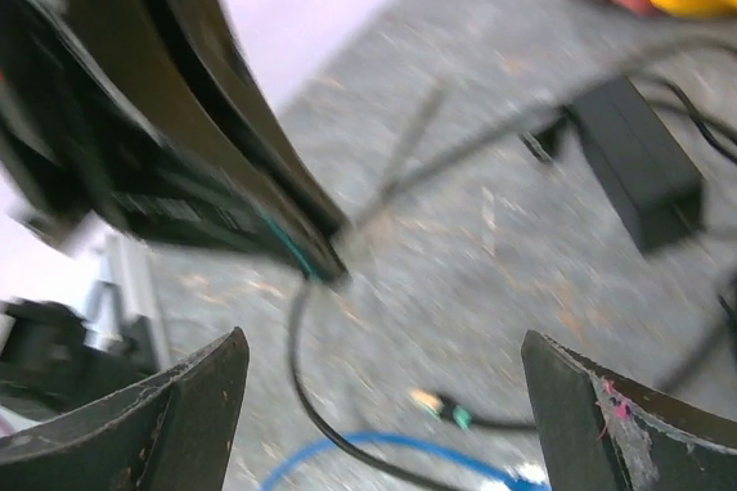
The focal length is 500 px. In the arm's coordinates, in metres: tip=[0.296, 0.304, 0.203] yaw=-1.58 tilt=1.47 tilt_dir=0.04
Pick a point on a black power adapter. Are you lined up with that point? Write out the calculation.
Black power adapter: pixel (647, 175)
Going straight down, the gripper lands at: (546, 472)
Gap right in the image ≈ 0.096 m
Gap up in the image ≈ 0.130 m
Image right, in the arm's axes = (cos(yaw), sin(yaw)) = (cos(-1.58), sin(-1.58)) = (-0.009, -1.000)
Image up, in the arm's axes = (-sin(yaw), cos(yaw)) = (1.000, -0.009)
Move = gap right * image right + gap up * image up = 0.096 * (-0.009, -1.000) + 0.130 * (1.000, -0.009) = (0.129, -0.097) m
New position = tip + move = (0.296, 0.304) + (0.129, -0.097) = (0.425, 0.207) m
Distance to move = sqrt(0.129^2 + (-0.097)^2) = 0.161 m
Lined up (within 0.02 m)? 0.161 >= 0.02, so no
